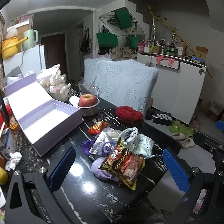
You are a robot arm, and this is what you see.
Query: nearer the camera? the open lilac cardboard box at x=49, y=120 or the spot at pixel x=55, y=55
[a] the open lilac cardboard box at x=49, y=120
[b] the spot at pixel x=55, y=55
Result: a
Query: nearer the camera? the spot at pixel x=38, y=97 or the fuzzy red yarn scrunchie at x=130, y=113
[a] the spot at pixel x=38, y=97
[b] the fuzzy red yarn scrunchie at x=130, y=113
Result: b
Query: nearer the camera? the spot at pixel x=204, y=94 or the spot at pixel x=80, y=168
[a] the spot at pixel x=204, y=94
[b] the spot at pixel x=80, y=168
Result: b
